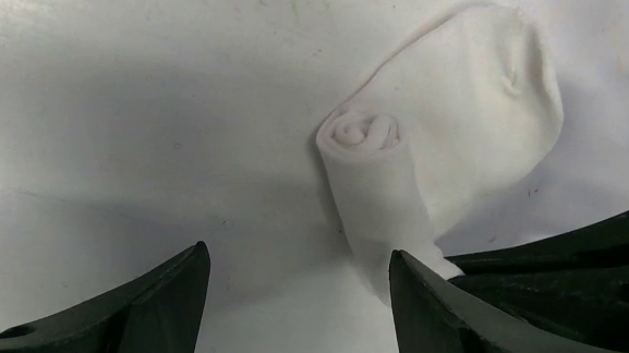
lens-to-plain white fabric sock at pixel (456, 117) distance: 183 millimeters
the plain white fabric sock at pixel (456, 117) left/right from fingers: right 66 millimeters
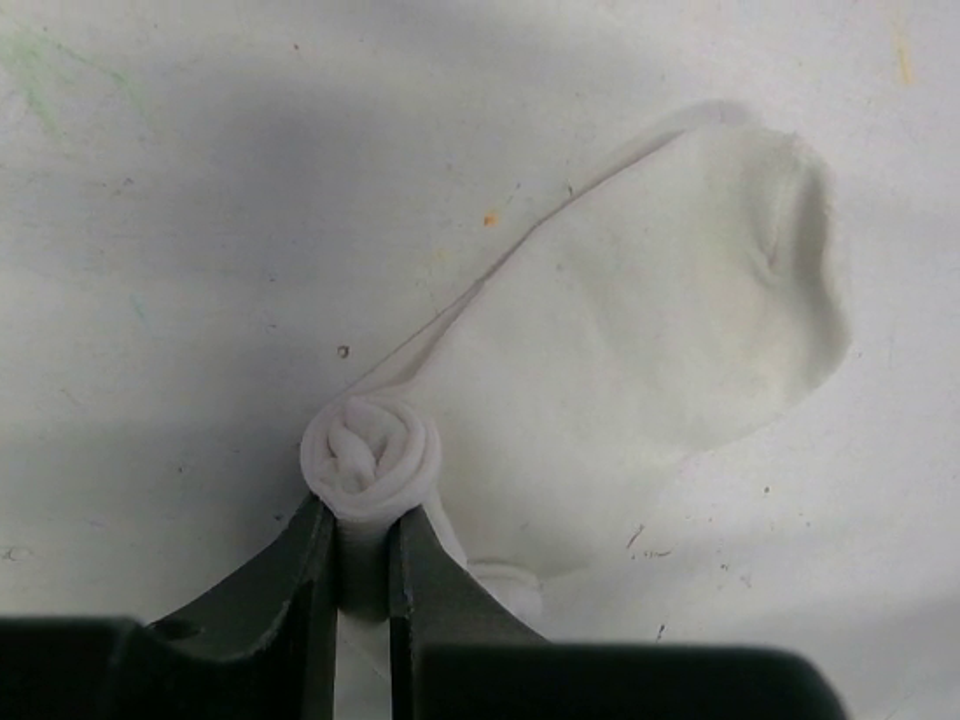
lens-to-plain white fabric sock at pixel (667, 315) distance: 176 millimeters
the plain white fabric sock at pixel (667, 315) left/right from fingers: right 74 millimeters
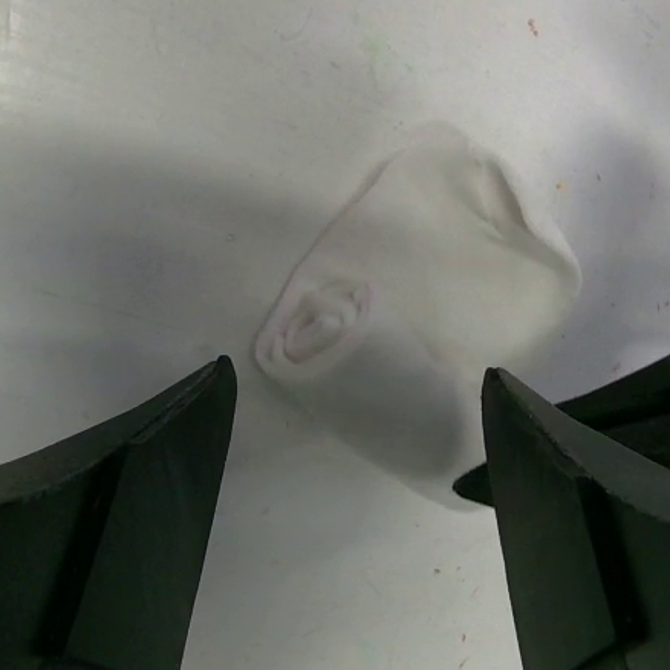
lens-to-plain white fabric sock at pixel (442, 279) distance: 177 millimeters
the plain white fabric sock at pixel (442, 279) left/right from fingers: right 23 millimeters
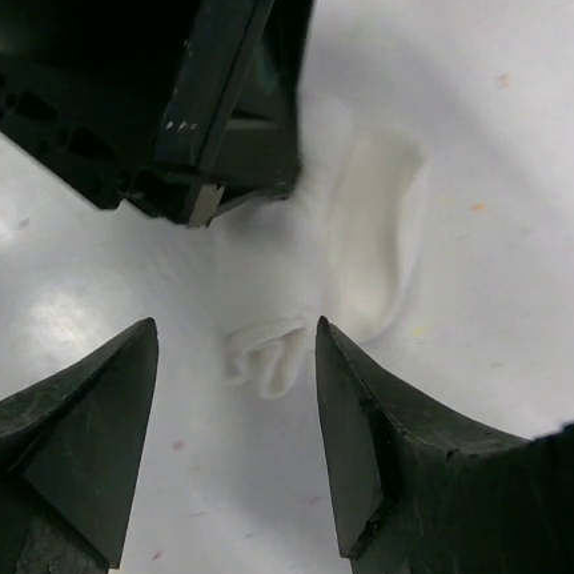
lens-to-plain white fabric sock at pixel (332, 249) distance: 206 millimeters
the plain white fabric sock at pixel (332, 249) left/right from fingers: right 36 millimeters
